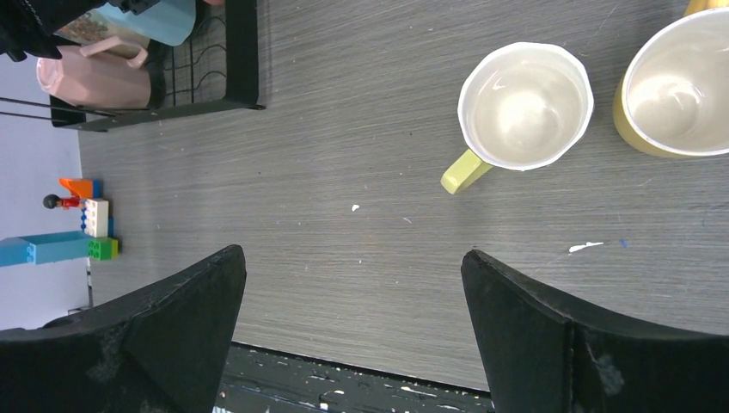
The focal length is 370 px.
<question>How far do I shift left or right to line up with the yellow handle seen at column 467, row 169?
1: right 82 mm
2: left 82 mm</question>
<answer>1</answer>
<question>Say whether the deeper yellow mug seen at column 671, row 95 is less than 730 mm from the pincer tips.
1: Yes
2: No</question>
<answer>1</answer>
<question>From the tips of the fingers, how far forward along the approach axis is the yellow handle seen at column 467, row 169?
1: 386 mm
2: 702 mm
3: 117 mm
4: 212 mm</question>
<answer>3</answer>
